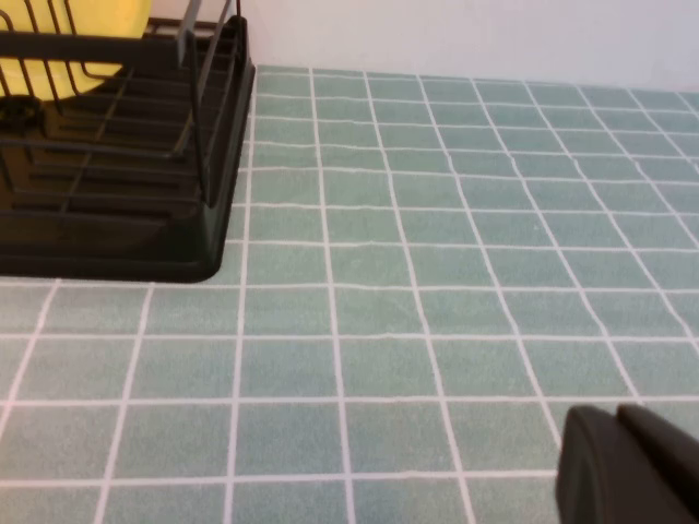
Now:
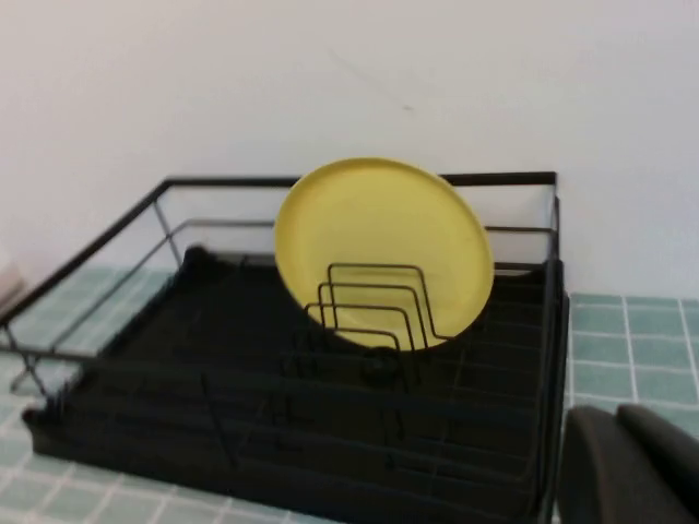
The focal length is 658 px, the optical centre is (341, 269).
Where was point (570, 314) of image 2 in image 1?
[255, 79]
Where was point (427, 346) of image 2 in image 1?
[76, 92]
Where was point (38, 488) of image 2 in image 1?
out of view
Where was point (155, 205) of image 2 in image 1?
out of view
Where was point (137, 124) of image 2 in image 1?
out of view
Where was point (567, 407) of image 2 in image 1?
[246, 152]
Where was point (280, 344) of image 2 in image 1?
out of view
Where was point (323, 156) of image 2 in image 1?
out of view
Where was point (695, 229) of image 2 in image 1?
out of view
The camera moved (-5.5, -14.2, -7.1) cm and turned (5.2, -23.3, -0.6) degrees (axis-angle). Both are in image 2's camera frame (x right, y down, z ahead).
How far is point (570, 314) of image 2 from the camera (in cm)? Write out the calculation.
Match in image 1: (255, 79)
Lens distortion: small
With the camera's turn undone = (255, 79) rotated by (-5.2, 23.3, 0.6) degrees = (529, 139)
Shift in y = 139 − 314 = -175 px
Pixels from centre = 139 − 269 = -130 px
Depth = (focal length × move down − pixels from centre × move ahead) ÷ shift = (658 × (-14.2) − (-130) × (-7.1)) ÷ (-175) = (-9343.6 − 923) ÷ (-175) = -10266.6 ÷ (-175) = 58.7 cm
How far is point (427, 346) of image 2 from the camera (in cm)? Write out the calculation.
Match in image 1: (76, 92)
Lens distortion: small
With the camera's turn undone = (76, 92) rotated by (-5.2, 23.3, 0.6) degrees = (360, 164)
Shift in y = 164 − 346 = -182 px
Pixels from centre = 164 − 269 = -105 px
Depth = (focal length × move down − pixels from centre × move ahead) ÷ shift = (658 × (-14.2) − (-105) × (-7.1)) ÷ (-182) = (-9343.6 − 745.5) ÷ (-182) = -10089.1 ÷ (-182) = 55.4 cm
